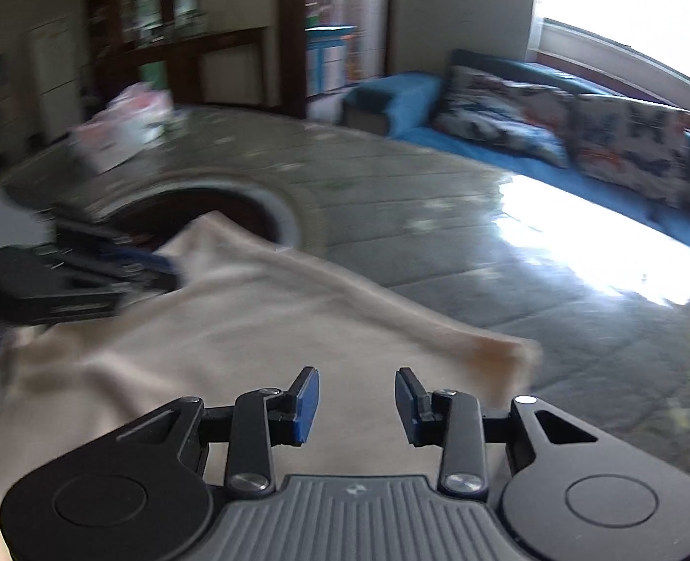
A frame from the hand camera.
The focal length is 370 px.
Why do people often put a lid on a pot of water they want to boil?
The lid keeps heat in, so the water boils sooner.
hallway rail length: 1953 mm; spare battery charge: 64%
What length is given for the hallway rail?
1953 mm
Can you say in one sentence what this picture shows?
A black gripper is held over a beige cloth on a dark, shiny tabletop, with another gripper at the left and a blue sofa in the background.
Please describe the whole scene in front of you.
A beige cloth is spread out on a dark, glossy tabletop, with the two black jaws of my gripper in front of it and another dark gripper reaching in from the left. A pale plastic bag sits on the far left of the tabletop, near a round dark area with a lighter rim. Behind it are a blue sofa with patterned cushions, some wooden furniture and a bright window.
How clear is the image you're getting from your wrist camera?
Most of the scene is blurry, though the gripper close to the camera looks fairly sharp.
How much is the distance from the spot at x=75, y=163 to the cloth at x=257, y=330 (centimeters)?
Just about 53.0 cm.
